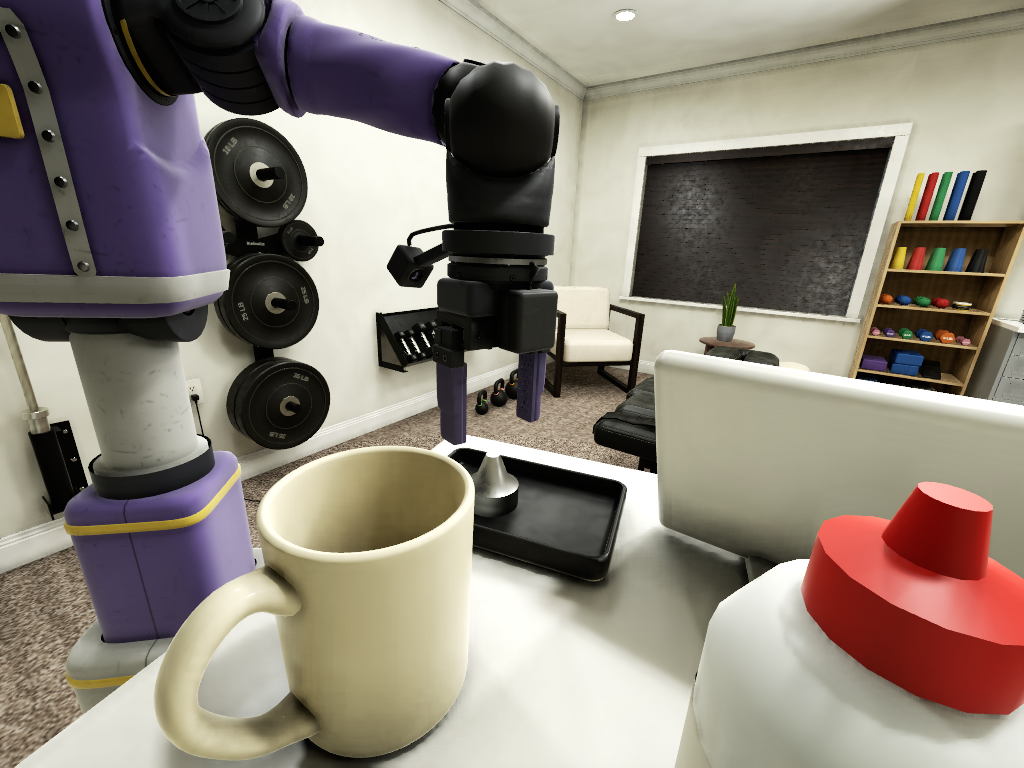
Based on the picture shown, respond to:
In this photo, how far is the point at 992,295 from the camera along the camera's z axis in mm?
2832

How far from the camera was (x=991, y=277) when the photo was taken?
9.569 ft

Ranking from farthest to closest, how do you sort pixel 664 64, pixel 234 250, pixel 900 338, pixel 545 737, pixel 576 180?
1. pixel 576 180
2. pixel 664 64
3. pixel 900 338
4. pixel 234 250
5. pixel 545 737

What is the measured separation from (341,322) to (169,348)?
84.46 inches

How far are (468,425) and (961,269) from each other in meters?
3.492

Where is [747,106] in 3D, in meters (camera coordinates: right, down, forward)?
(1.964, -2.315, 3.549)

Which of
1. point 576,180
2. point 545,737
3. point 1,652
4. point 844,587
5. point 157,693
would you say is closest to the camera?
point 844,587

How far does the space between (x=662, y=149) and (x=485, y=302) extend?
4.514 metres

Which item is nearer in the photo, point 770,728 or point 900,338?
point 770,728

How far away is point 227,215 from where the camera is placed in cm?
193.7

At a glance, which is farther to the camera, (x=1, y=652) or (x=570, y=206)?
(x=570, y=206)

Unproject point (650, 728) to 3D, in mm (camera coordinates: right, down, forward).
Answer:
(58, 144, 177)

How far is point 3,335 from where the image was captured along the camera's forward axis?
146.1cm

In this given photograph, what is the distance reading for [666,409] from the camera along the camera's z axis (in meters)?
0.221

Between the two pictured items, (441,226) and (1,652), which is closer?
(441,226)

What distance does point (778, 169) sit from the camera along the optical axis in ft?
11.663

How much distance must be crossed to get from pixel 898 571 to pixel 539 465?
0.972 ft

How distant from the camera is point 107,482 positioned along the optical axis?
0.485 meters

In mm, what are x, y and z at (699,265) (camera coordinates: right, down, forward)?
(1788, -1130, 4057)

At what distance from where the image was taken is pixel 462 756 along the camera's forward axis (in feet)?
0.541

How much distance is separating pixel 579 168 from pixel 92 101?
468.4cm

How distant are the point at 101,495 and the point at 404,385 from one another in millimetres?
2578

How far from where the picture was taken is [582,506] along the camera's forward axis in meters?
0.323
